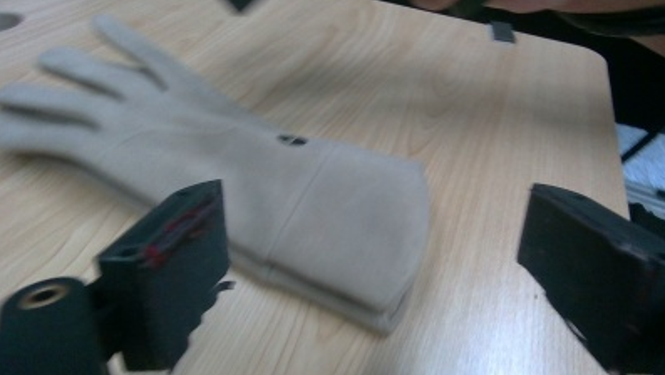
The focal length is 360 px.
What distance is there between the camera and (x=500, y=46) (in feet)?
1.123

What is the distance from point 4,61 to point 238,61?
6.96 inches

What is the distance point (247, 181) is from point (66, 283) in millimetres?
130

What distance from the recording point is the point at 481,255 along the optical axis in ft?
0.583

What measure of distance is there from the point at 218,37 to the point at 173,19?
6.2 cm

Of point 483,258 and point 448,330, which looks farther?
point 483,258

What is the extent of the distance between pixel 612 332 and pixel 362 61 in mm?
281

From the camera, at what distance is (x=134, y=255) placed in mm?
64

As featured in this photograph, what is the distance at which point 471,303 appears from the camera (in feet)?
0.523

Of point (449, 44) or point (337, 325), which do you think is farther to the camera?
point (449, 44)

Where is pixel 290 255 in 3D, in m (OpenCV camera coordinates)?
(-0.019, 0.031, 0.166)

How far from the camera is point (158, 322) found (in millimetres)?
66

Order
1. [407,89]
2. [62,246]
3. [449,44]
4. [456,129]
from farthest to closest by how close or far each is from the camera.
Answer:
[449,44] → [407,89] → [456,129] → [62,246]

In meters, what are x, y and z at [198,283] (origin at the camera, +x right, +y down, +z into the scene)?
(-0.029, 0.021, 0.080)

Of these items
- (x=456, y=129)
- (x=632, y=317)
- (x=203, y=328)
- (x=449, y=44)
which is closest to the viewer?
(x=632, y=317)

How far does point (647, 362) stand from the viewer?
0.212ft

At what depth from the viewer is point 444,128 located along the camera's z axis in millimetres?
249

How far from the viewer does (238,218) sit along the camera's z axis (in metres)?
0.179

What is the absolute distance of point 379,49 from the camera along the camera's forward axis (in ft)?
1.074

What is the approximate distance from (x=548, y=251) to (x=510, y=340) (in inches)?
3.29

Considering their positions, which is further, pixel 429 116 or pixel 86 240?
pixel 429 116

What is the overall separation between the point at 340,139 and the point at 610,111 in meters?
0.213

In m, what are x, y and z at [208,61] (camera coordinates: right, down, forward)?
(-0.101, -0.104, 0.300)
